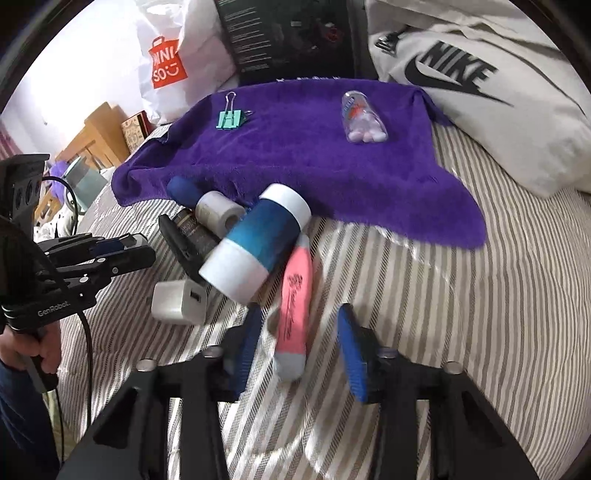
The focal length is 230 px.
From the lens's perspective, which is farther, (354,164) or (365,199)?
(354,164)

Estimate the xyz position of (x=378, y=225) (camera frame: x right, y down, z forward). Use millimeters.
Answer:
(53, -18, 147)

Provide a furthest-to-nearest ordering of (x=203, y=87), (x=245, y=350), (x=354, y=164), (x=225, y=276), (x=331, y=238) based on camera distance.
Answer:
(x=203, y=87), (x=354, y=164), (x=331, y=238), (x=225, y=276), (x=245, y=350)

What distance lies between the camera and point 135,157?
0.735ft

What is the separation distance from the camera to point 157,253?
0.178 metres

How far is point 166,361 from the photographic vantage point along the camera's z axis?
124mm

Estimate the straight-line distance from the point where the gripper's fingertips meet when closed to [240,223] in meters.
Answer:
0.065

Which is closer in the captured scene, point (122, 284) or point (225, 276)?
point (225, 276)

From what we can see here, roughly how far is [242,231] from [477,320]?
0.499 feet

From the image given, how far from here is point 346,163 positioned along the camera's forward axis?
0.598 ft

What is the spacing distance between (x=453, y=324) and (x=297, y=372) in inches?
3.66

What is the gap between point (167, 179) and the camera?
0.186m

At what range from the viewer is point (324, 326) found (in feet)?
0.402

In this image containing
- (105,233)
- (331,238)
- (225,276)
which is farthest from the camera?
(105,233)

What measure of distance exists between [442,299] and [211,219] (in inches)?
6.32

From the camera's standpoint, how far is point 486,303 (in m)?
0.106

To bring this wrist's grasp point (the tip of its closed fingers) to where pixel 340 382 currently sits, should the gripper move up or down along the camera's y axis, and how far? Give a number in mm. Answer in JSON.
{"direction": "down", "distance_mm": 33}

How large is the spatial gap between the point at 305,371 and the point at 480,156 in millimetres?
261

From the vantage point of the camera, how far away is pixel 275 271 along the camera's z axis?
0.146 meters

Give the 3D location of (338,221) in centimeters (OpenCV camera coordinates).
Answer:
(2.7, -2.1, 15.8)

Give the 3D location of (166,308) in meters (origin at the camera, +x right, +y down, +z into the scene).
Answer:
(-0.082, 0.035, 0.118)

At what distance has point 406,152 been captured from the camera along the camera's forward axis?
17.8 centimetres

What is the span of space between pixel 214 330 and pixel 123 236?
12.5cm

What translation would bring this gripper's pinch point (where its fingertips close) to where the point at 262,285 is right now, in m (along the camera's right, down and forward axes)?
(-0.024, -0.016, 0.004)

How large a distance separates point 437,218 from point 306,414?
0.135 meters

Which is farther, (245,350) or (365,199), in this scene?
(365,199)

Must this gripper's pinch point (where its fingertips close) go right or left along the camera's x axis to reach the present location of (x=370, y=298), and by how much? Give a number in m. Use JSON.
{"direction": "right", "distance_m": 0.040}
